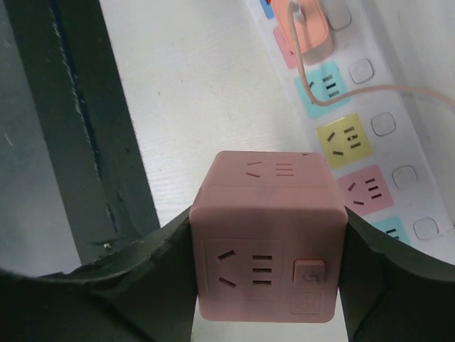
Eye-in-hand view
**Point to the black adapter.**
This photo doesn't show any black adapter.

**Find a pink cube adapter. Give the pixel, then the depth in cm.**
column 268, row 235, 11 cm

